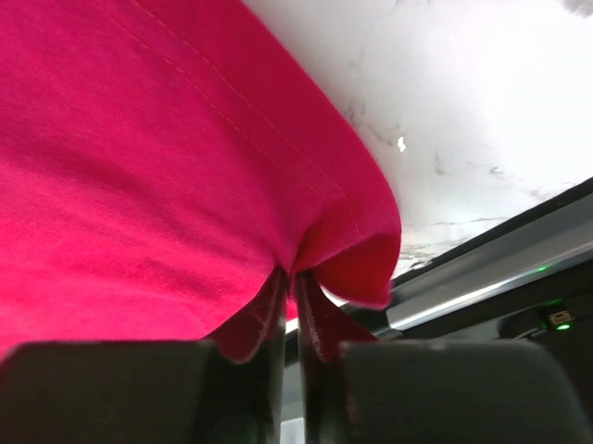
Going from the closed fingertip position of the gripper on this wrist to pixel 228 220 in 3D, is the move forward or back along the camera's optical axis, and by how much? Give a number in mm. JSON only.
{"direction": "back", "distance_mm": 34}

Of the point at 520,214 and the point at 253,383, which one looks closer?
the point at 253,383

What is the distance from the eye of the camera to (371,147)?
9.4 centimetres

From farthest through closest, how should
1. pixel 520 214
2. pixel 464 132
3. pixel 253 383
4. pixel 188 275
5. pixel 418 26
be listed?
pixel 188 275, pixel 520 214, pixel 464 132, pixel 418 26, pixel 253 383

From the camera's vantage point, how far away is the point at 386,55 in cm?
7.4

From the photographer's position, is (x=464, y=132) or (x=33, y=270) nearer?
(x=464, y=132)

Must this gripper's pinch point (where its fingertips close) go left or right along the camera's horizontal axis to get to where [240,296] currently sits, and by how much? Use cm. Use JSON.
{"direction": "left", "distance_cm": 2.1}

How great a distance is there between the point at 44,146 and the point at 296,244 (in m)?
0.08

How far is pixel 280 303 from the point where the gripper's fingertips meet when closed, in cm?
4.4

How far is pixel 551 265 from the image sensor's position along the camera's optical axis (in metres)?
0.14

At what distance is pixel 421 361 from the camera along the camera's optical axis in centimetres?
3.2

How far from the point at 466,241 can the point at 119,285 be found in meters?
0.13

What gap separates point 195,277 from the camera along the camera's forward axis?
141mm

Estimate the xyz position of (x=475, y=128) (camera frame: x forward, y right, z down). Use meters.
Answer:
(0.089, 0.045, -0.024)

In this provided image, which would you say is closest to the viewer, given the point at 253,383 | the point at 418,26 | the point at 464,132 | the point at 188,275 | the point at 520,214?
the point at 253,383

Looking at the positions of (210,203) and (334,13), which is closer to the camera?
(334,13)

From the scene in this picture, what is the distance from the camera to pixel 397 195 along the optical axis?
0.358 feet

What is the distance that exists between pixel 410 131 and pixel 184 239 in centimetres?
7.9

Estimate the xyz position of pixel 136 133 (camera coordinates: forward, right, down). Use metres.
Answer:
(0.091, -0.040, -0.023)

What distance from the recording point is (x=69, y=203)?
0.354ft

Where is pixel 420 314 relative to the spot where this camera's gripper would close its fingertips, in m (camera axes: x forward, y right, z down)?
(0.028, 0.063, 0.024)

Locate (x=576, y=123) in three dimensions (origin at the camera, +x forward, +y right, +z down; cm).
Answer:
(8.8, 6.9, -2.5)

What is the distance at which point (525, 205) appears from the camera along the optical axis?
0.11 metres

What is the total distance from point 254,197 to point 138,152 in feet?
0.11

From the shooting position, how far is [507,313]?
15.7 cm

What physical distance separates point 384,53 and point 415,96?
0.01 m
